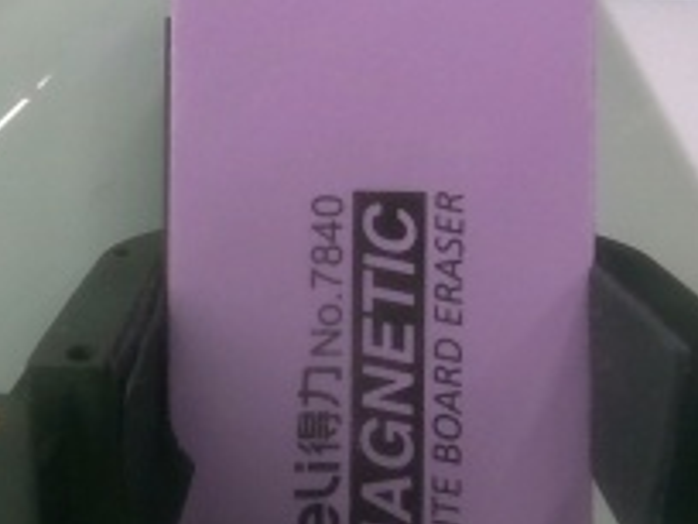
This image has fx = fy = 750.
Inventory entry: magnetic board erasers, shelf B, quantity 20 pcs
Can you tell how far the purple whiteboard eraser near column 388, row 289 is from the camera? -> Approx. 0.086 metres.
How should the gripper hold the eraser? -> Squeeze it gently and evenly by its two long sides so it doesn't slip or get dented.
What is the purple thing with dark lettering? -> It is a magnetic whiteboard eraser.
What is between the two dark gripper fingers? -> The purple eraser is between the two dark gripper fingers.
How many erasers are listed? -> 20 pcs
